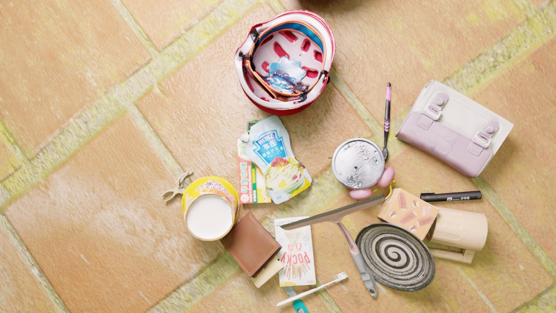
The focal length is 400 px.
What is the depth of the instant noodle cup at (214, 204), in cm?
90.4
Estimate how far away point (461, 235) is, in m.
0.84
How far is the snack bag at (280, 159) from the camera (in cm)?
92.8
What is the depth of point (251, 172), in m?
0.94
